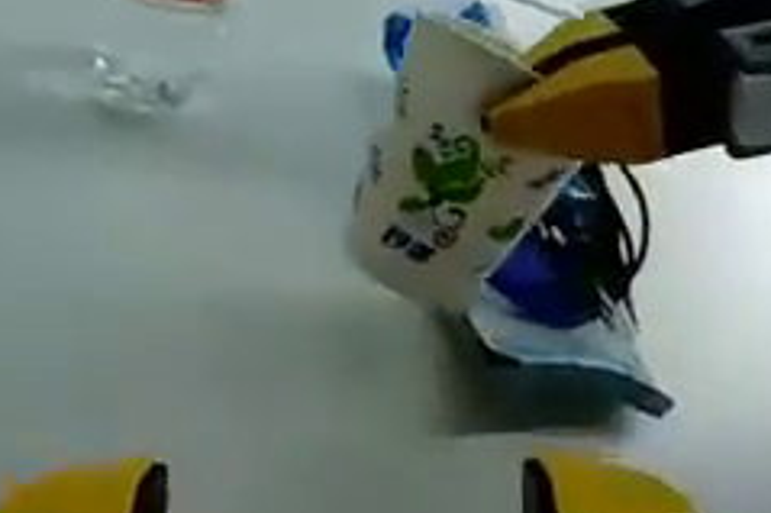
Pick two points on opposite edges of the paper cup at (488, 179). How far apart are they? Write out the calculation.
Real span ≈ 5.6 cm
Endpoints: (377, 139), (550, 202)
Apparent span = √((550 − 377)² + (202 − 139)²) = 184 px
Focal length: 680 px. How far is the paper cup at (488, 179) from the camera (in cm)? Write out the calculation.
Distance = focal length × real span / apparent span = 680 × 5.6 / 184 = 20.7 cm
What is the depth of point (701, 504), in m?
0.252
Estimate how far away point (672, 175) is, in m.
0.490
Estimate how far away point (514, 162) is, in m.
0.192
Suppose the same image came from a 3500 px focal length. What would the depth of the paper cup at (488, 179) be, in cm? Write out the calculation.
Distance = focal length × real span / apparent span = 3500 × 5.6 / 184 = 106.5 cm
